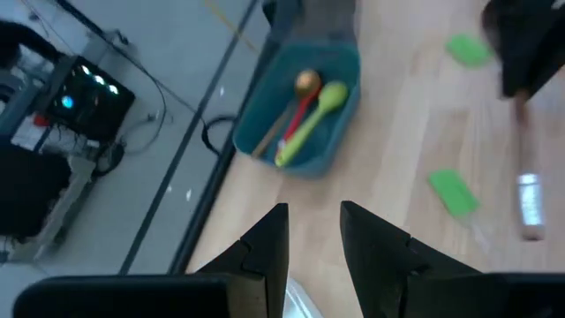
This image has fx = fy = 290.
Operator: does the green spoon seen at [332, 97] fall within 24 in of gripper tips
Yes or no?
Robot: yes
